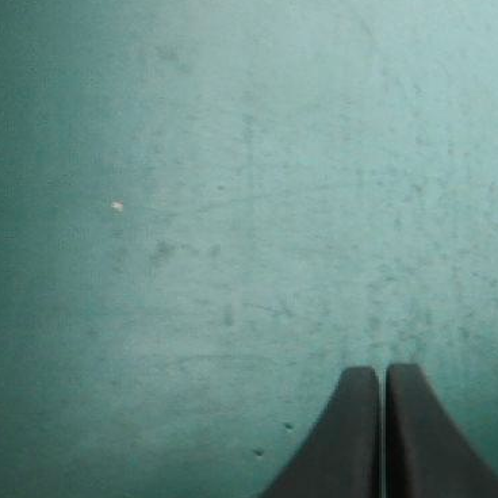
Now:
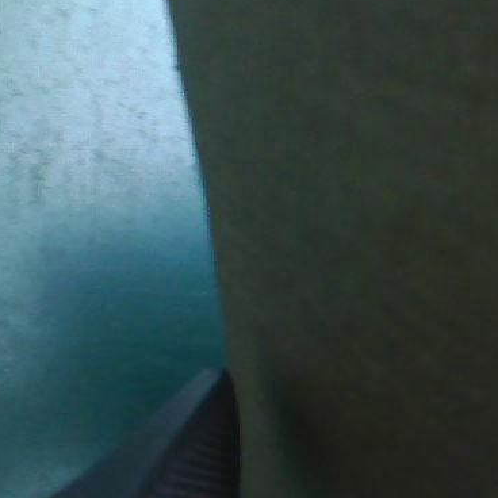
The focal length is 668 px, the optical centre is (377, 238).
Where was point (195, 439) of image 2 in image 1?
on the gripper
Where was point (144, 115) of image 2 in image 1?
[496, 284]
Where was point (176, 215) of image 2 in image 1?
out of view
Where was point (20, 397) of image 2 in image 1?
out of view
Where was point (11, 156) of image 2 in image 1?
[396, 347]
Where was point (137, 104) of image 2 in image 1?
[489, 274]
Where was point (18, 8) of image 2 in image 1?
[377, 193]
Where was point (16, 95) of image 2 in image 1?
[390, 282]
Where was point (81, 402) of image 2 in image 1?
out of view
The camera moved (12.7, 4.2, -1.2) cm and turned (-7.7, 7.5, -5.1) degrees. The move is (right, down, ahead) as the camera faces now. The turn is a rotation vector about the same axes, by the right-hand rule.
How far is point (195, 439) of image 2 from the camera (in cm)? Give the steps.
Same point in image 1: it moves with the camera, so can't triangulate
Depth by eye ≈ 9.4 cm
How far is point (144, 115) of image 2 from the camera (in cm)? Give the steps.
Same point in image 1: (496, 284)
Lens distortion: small
Corrected for the turn = (496, 284) rotated by (7.7, -7.5, 5.1) degrees = (407, 200)
Disparity in x = 407 - 144 = 263 px
Pixels from centre = 407 - 377 = 30 px
Depth = (focal length × move right - pixels from centre × move ahead) / disparity = (668 × 12.7 - 30 × (-1.2)) / 263 = (8483.6 - (-36)) / 263 = 8519.6 / 263 = 32.4 cm
